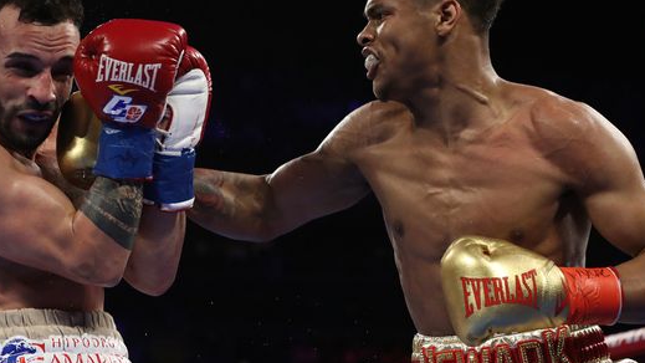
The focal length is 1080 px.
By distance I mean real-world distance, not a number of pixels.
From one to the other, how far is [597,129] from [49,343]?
1.16 metres

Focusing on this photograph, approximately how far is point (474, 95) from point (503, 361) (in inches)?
23.6

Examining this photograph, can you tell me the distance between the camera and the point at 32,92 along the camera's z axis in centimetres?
199

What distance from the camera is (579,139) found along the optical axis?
7.25 ft

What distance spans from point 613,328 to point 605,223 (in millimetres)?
6058

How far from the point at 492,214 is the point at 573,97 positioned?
6885mm

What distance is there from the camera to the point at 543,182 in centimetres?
223

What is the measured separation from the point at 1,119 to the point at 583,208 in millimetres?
1184

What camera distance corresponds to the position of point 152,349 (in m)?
8.30

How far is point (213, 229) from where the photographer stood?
2.54 m

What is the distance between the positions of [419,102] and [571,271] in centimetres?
58

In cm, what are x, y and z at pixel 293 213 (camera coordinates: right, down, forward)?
(-7, 8, 257)

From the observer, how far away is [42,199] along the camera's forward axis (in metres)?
1.88

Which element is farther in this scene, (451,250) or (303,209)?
(303,209)

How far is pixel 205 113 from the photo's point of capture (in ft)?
6.84

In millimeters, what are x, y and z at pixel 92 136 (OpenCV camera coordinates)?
(-449, -89, 2099)

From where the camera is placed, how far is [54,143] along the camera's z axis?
88.7 inches

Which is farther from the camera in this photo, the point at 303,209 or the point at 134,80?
the point at 303,209

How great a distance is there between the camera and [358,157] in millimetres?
2471

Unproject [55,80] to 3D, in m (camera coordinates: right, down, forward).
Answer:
(-0.51, -0.19, 2.05)

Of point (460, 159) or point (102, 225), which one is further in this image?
point (460, 159)
